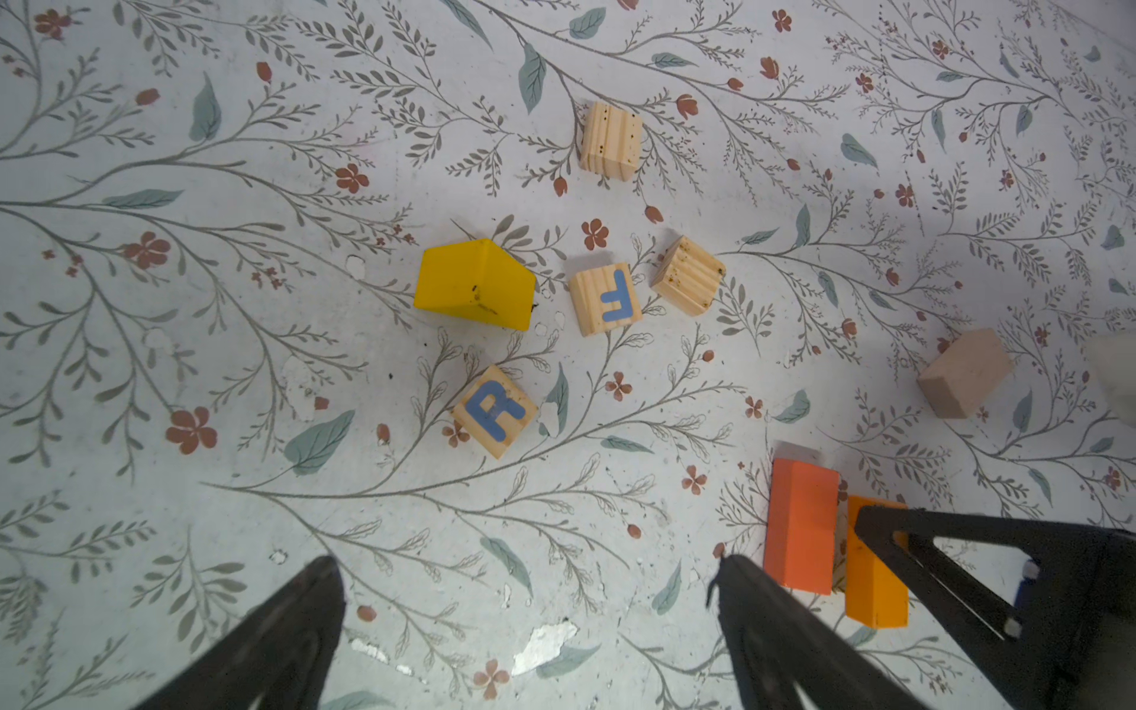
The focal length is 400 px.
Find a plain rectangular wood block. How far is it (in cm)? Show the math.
Pixel: (968, 371)
Endpoints: (932, 407), (1000, 342)
Apparent size = sqrt((1000 - 932)^2 + (407 - 342)^2) = 94 px
True size: about 6.1 cm
Depth = focal length * true size / apparent size = 400 * 6.1 / 94 = 26.0 cm
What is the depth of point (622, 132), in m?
0.22
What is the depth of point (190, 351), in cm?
17.3
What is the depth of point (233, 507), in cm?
16.8
